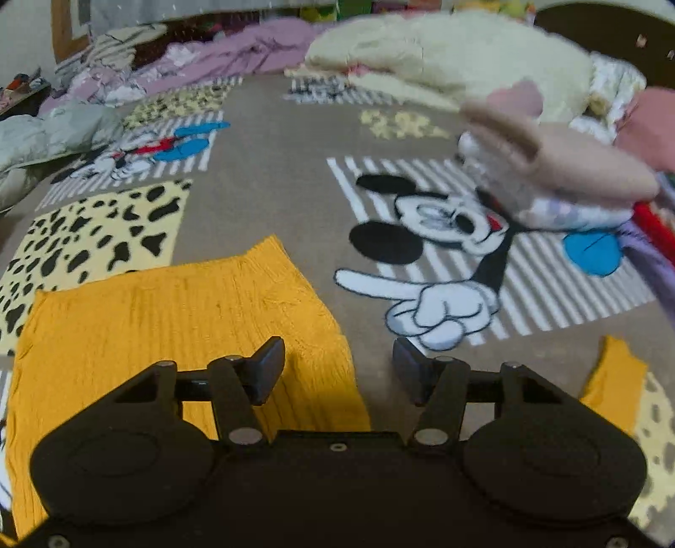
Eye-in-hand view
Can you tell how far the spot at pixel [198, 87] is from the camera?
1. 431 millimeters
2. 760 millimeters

2.

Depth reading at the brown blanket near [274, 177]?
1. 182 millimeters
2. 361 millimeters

2.

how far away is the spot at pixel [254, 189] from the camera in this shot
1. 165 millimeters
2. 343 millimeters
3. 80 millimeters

2.

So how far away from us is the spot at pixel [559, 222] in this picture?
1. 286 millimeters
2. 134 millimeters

1.

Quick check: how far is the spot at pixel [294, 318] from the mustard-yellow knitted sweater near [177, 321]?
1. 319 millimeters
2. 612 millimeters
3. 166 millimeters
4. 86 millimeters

4.

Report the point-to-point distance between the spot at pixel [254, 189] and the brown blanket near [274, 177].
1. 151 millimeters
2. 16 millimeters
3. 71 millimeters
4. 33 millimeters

4.

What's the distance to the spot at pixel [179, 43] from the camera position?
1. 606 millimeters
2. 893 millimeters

2.

